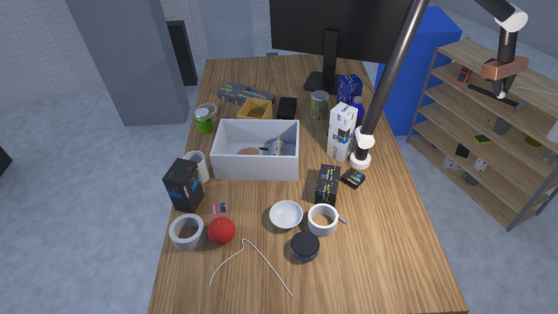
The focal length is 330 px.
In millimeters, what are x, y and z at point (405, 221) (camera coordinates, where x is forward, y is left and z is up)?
(1056, -402, -205)

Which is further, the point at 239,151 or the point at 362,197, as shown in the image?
the point at 239,151

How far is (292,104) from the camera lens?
1.462 m

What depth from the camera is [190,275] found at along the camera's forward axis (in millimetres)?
957

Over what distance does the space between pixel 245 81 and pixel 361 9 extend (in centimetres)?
64.1

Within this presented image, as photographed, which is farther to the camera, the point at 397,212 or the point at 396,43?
the point at 397,212

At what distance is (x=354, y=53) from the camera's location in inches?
57.75

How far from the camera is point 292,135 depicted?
1.295 meters

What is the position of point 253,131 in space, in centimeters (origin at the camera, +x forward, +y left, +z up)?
(129.2, 10.2, 10.0)

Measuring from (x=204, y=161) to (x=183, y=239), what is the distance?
29.0 cm

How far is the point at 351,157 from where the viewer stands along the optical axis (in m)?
1.218

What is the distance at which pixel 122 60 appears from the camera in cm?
239.6

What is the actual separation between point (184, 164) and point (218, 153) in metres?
0.190

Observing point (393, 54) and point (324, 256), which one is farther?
point (324, 256)

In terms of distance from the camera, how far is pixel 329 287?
91.6 centimetres

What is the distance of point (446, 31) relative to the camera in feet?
6.621

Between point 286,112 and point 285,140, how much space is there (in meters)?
0.167
